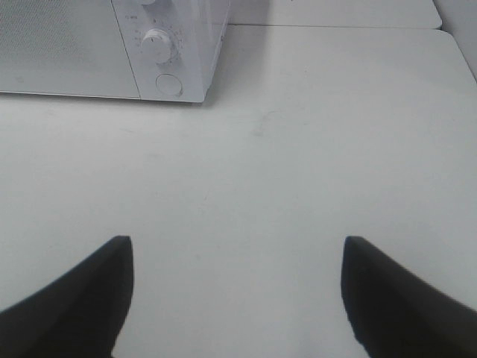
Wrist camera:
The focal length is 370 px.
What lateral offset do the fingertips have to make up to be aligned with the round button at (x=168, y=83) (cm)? left by 9
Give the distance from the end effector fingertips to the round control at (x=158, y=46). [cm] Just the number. 38
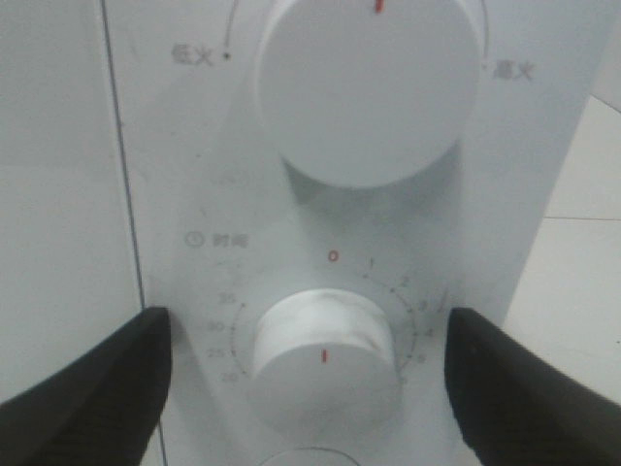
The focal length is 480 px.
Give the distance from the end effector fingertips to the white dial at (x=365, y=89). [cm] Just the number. 7
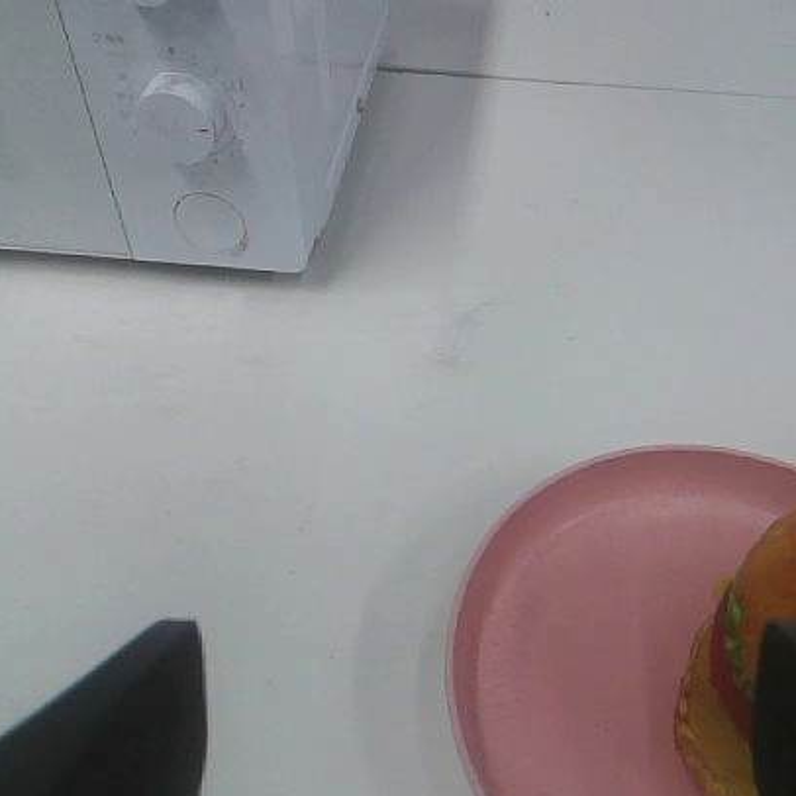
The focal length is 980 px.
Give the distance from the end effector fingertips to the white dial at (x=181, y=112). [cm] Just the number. 38
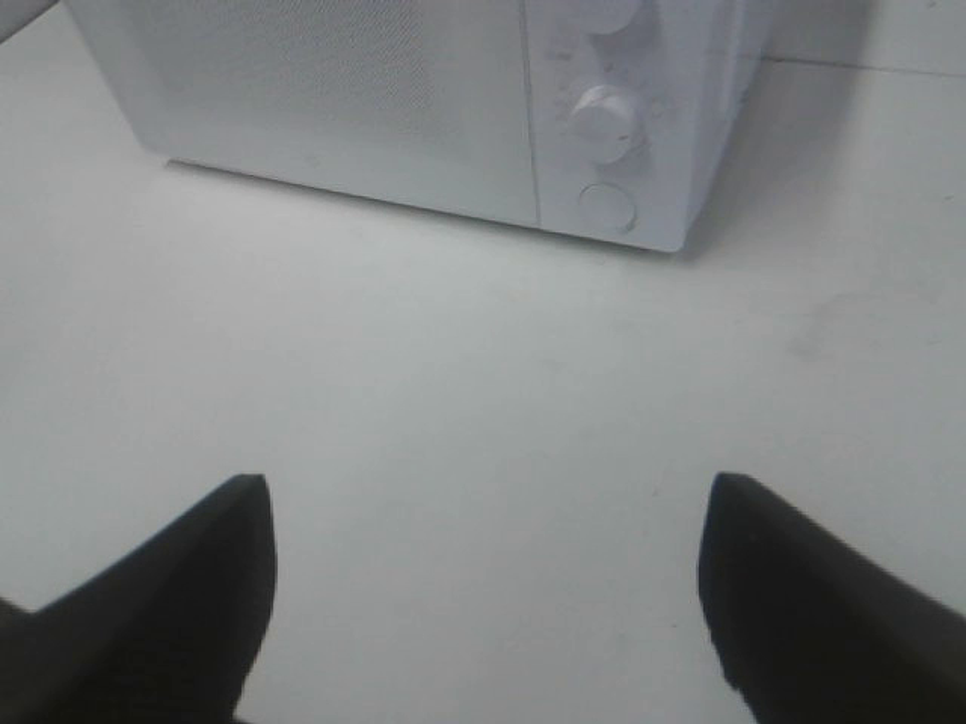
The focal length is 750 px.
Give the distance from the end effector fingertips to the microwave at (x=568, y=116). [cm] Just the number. 34
